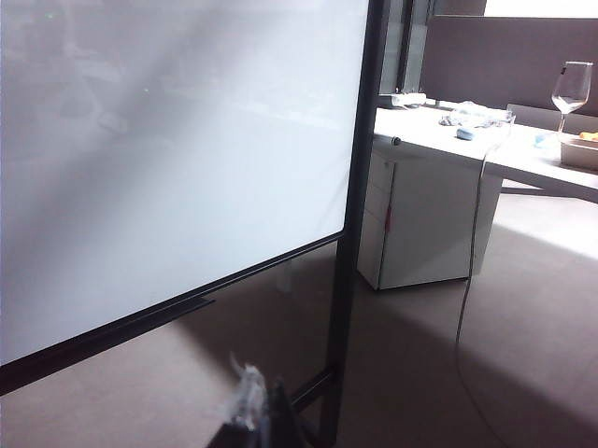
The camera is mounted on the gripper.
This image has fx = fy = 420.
How much space is there between your fingertips and the whiteboard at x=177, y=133? ~16.9in
